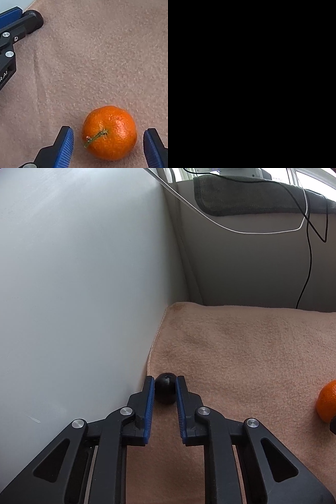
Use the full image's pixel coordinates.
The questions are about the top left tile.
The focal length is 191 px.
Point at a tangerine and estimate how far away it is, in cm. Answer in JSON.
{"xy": [109, 132], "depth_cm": 11.2}
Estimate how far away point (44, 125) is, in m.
0.15
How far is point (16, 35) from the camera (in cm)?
16.4
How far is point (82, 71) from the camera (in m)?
0.16
